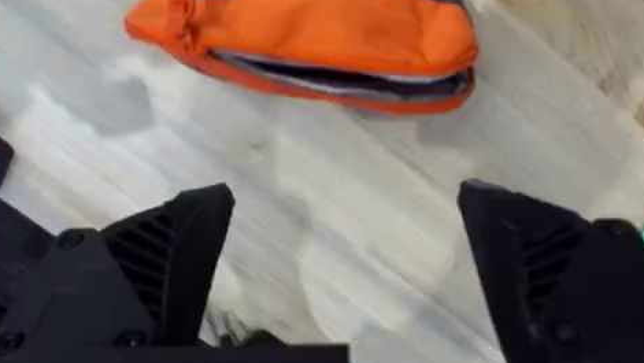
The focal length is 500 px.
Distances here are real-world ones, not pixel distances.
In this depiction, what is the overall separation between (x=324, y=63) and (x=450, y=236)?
0.706 ft

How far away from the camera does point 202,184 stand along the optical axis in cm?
45.9

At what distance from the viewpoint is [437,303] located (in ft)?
1.504

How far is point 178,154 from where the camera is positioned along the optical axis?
450 millimetres

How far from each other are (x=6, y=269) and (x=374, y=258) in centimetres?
205.9

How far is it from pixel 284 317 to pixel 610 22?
38.4 centimetres

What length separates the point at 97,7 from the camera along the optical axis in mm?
401

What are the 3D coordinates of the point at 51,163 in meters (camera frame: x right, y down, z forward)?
(-0.259, -0.017, 0.491)

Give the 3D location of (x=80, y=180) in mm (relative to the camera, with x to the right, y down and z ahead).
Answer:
(-232, -2, 491)

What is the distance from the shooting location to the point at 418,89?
0.933 feet

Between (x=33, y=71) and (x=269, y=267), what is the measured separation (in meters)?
0.273

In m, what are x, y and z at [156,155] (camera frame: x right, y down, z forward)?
(-0.148, -0.024, 0.456)

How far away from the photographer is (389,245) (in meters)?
0.442

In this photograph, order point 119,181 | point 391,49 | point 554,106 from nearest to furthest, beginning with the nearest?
point 391,49 → point 554,106 → point 119,181

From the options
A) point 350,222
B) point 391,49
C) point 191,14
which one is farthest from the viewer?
point 350,222

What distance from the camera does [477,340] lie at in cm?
46.7

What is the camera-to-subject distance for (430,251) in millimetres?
434

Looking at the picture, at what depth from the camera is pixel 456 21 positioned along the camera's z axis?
11.55 inches

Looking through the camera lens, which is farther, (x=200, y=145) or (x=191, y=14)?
(x=200, y=145)

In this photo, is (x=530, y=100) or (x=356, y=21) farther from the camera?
(x=530, y=100)

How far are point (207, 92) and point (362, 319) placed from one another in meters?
0.258

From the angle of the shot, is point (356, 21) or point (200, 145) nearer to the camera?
point (356, 21)

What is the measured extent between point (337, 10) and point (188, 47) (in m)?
0.090
